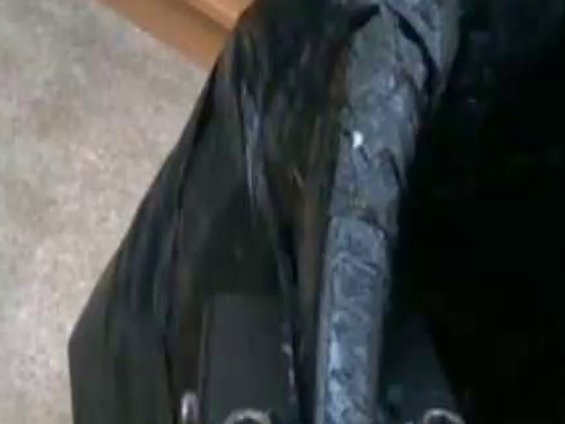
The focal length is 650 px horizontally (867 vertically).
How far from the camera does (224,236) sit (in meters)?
0.13

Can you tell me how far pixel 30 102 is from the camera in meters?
0.63

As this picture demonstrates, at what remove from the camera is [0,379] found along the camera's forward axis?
449 millimetres

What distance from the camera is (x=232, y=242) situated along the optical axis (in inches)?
4.91

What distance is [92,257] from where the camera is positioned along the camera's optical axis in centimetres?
55.4

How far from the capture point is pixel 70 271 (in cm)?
53.4

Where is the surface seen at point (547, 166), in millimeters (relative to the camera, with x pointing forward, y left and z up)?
(207, -82, 10)

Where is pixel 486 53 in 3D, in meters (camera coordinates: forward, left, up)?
(0.168, -0.051, 0.030)

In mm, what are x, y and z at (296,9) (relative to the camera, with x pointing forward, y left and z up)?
(124, -3, 28)

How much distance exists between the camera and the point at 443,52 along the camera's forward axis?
11.6 centimetres

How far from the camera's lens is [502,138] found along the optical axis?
0.20 meters

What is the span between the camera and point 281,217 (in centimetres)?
11.7

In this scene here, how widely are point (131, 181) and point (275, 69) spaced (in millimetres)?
529
